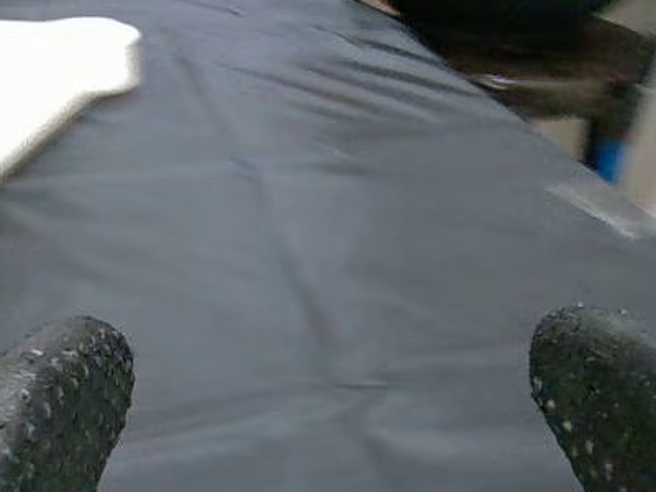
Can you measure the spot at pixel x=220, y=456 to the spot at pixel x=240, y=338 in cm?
approximately 5.6 cm
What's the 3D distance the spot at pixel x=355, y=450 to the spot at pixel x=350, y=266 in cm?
approximately 10.3 cm
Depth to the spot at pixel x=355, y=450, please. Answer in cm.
approximately 21.3 cm
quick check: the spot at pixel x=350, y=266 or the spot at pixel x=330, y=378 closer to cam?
the spot at pixel x=330, y=378
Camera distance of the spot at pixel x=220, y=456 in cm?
approximately 20.7 cm
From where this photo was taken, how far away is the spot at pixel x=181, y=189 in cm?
approximately 35.0 cm
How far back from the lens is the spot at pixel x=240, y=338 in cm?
approximately 25.4 cm
